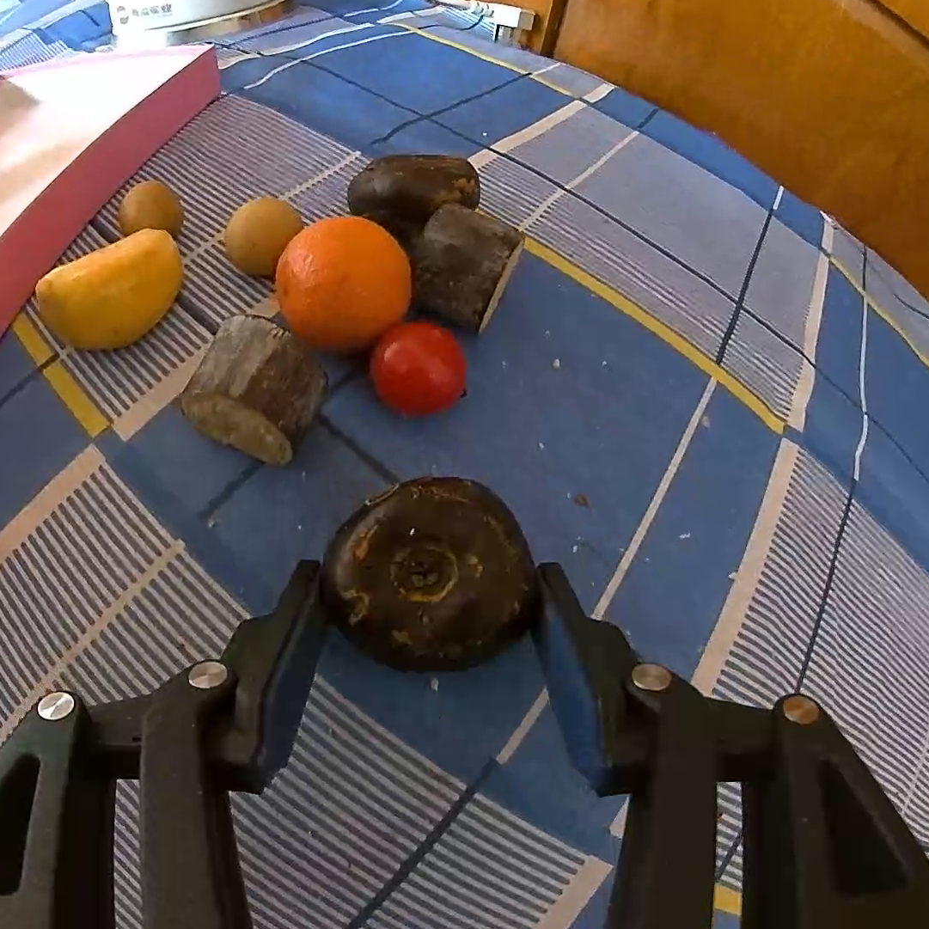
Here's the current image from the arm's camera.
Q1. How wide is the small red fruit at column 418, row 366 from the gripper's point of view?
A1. My estimate is 2.6cm.

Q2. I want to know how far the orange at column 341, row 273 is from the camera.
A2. Depth: 13.5cm.

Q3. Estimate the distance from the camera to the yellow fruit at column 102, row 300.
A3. Estimated at 12.9cm.

